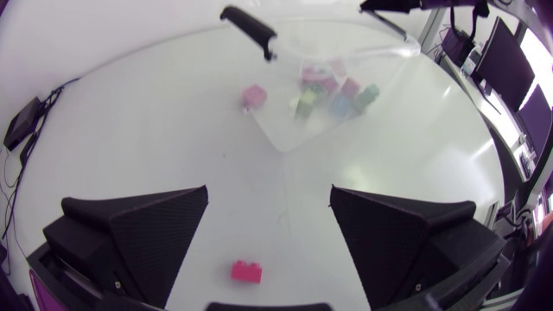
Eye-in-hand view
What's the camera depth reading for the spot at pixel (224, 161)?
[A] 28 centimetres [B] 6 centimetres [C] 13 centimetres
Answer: [A] 28 centimetres
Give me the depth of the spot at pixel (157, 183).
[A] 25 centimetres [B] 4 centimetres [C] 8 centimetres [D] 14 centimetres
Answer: [A] 25 centimetres
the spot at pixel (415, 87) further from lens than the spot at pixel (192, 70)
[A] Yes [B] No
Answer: [A] Yes
